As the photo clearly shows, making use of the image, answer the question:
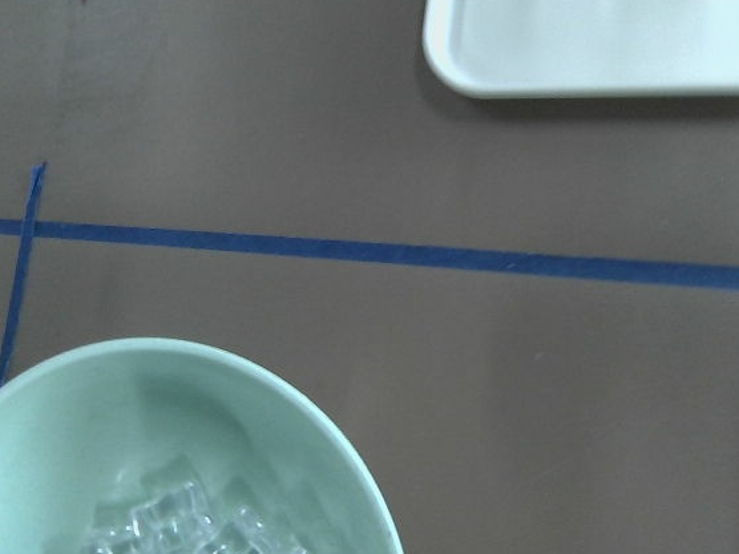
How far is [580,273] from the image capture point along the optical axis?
27.4 cm

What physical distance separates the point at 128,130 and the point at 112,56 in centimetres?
5.2

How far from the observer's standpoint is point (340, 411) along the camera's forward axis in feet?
0.98

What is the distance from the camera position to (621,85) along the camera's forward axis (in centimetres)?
27.0

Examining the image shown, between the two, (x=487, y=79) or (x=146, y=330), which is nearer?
(x=487, y=79)

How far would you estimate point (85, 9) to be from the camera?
38.2cm

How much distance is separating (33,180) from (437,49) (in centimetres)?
25.8

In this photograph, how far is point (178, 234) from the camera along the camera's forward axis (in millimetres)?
338

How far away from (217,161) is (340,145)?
7.2cm

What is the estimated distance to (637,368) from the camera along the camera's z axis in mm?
262

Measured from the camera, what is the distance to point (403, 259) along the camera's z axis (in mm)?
299

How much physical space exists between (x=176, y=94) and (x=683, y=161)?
0.27 m

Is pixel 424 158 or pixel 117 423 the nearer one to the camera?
pixel 117 423

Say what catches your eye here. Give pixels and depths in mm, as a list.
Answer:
- bowl (125, 400): 189 mm

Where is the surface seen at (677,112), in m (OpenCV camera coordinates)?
(0.134, -0.072, 0.272)

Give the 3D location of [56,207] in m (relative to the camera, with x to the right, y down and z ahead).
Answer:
(-0.190, -0.042, 0.367)

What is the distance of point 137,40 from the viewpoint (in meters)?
0.36

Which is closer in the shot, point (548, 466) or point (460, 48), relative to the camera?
point (548, 466)
